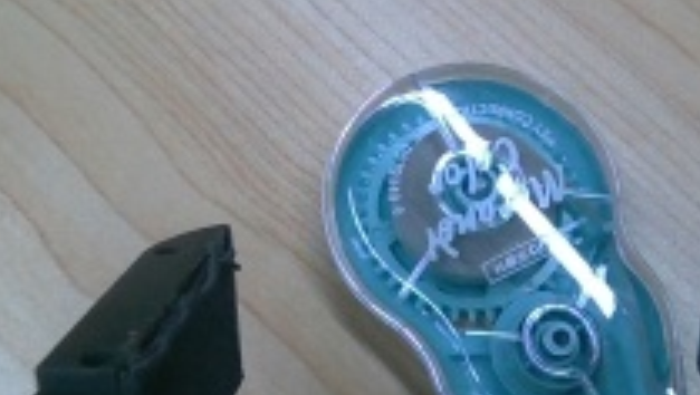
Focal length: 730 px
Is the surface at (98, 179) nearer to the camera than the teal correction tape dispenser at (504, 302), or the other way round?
The teal correction tape dispenser at (504, 302) is nearer the lens.
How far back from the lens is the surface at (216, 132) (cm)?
Its depth is about 14.5 cm.
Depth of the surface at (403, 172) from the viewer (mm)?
The depth is 123 mm.
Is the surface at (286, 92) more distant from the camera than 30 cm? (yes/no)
no
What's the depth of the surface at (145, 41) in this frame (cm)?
It's about 15.3 cm away.
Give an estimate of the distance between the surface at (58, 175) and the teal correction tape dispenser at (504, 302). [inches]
About 3.4 in apart.
